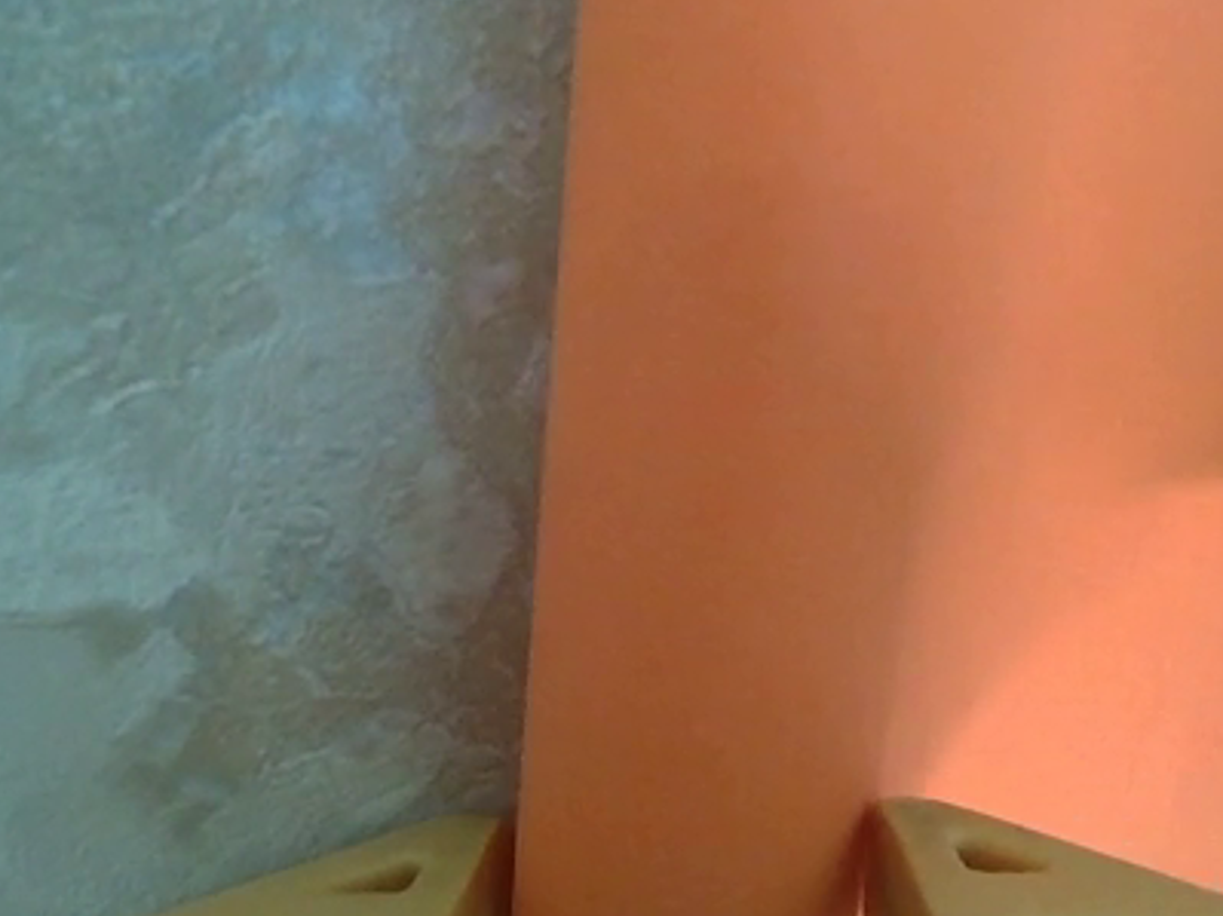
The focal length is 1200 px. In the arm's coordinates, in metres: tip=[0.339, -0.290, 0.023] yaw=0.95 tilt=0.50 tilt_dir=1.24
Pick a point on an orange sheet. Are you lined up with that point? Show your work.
Orange sheet: at (1031, 32)
Where the gripper would land: (678, 857)
Error right in the picture ≈ 0.024 m
Error up in the picture ≈ 0.061 m
Picture right, in the arm's axes = (cos(yaw), sin(yaw)) = (cos(0.95), sin(0.95)) = (0.582, 0.813)
Picture up, in the arm's axes = (-sin(yaw), cos(yaw)) = (-0.813, 0.582)
Move = error right * picture right + error up * picture up = 0.024 * (0.582, 0.813) + 0.061 * (-0.813, 0.582) = (-0.036, 0.055) m
Goal = tip + move = (0.339, -0.290) + (-0.036, 0.055) = (0.303, -0.235) m
Distance to move = sqrt((-0.036)^2 + 0.055^2) = 0.066 m
Lined up (within 0.02 m)? 0.066 >= 0.02, so no
